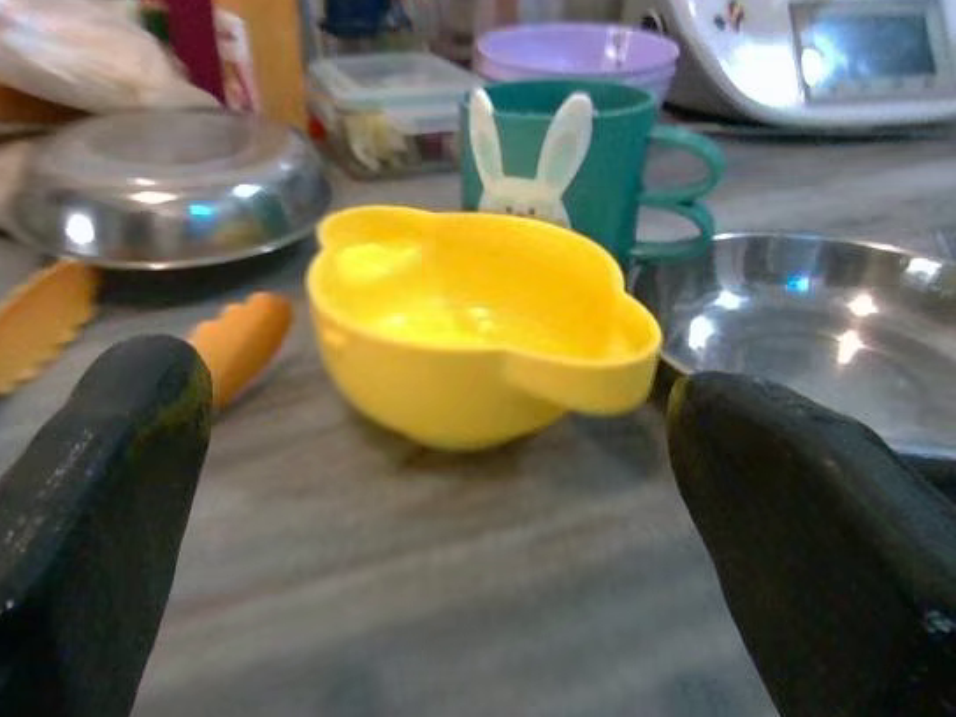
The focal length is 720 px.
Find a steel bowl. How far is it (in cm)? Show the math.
Position in the image: (153, 190)
Opposite edges: (19, 195), (328, 184)
Apparent span = √((328 − 19)² + (195 − 184)²) = 309 px
True span ≈ 15.0 cm
Distance from the camera = focal length × true span ÷ apparent span = 720 × 15.0 ÷ 309 = 35.0 cm
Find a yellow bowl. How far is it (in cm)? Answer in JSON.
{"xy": [470, 327], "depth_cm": 27.7}
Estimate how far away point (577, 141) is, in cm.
25.6
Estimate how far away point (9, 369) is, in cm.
26.4
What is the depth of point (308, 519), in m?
0.211
